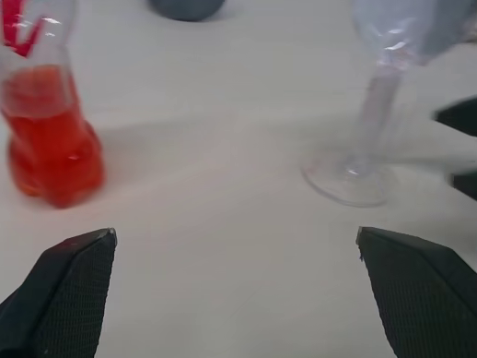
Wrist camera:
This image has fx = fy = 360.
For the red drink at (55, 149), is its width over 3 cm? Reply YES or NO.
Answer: YES.
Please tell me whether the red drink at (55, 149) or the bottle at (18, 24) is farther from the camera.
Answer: The red drink.
